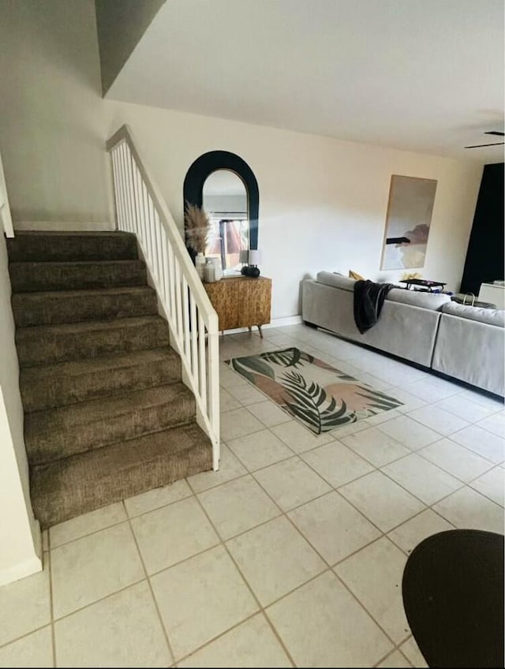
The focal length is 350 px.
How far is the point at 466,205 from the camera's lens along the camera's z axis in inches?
257

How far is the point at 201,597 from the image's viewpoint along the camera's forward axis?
1.37 meters

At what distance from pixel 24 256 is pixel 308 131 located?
3511 mm

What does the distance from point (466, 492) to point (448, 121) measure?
3653mm

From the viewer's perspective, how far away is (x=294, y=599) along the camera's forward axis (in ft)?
4.51

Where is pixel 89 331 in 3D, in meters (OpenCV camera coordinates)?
(-1.06, -0.02, 2.30)

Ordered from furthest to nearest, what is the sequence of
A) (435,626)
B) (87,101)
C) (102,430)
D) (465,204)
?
(465,204), (87,101), (102,430), (435,626)

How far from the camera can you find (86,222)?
11.7 ft

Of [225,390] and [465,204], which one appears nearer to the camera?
[225,390]

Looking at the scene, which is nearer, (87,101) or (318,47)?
(318,47)

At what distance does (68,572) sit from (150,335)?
4.69ft

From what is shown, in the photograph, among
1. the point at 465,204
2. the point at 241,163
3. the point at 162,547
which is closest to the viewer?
the point at 162,547

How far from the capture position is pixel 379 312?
390 cm

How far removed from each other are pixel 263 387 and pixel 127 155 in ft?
7.45

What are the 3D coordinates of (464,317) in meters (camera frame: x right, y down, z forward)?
(1.92, -0.15, 3.21)

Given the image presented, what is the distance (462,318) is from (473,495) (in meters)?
1.76

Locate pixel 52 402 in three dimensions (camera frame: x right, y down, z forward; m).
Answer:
(-1.16, 0.39, 2.04)

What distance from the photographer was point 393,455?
2.29 meters

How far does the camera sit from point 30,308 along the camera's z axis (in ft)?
7.59

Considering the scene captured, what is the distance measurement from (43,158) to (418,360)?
4.11m

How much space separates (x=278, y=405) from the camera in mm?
2873

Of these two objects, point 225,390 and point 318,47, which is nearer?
point 318,47

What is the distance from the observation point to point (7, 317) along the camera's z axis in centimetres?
186
